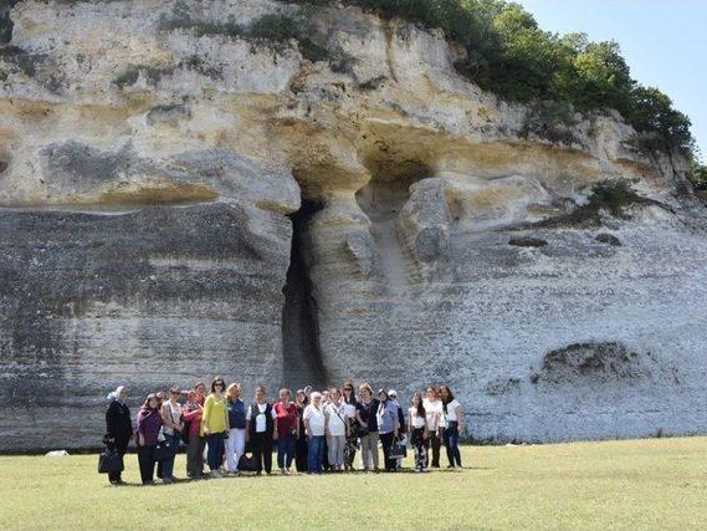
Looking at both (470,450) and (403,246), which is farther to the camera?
(403,246)

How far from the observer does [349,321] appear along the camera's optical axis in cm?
2545

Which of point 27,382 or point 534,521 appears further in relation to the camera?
point 27,382

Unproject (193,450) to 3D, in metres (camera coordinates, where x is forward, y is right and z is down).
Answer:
(13.86, -2.39, 2.76)

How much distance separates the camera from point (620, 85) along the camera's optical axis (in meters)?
32.2

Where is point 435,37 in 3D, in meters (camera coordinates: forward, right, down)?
(27.76, 2.44, -6.75)

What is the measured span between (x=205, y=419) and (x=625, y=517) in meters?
6.80

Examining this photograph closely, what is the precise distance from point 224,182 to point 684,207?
15.9 m

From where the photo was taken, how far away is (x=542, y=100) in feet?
96.3

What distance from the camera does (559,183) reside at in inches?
1163

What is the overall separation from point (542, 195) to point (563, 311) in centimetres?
448

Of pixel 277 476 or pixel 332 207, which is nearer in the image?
pixel 277 476

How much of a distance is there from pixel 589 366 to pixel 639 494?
13.7 m

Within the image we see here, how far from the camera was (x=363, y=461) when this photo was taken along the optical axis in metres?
15.1

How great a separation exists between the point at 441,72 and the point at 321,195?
16.7 ft

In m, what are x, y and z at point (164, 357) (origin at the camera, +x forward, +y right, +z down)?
(21.07, -4.28, 2.08)

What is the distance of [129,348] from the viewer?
20947 millimetres

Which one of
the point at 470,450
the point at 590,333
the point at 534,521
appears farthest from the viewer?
the point at 590,333

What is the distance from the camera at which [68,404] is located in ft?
66.8

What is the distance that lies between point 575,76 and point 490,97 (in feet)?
14.8

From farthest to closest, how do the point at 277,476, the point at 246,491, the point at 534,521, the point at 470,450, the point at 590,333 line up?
1. the point at 590,333
2. the point at 470,450
3. the point at 277,476
4. the point at 246,491
5. the point at 534,521

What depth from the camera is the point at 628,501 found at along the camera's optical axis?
9.81 m

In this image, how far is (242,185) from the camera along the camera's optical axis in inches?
928
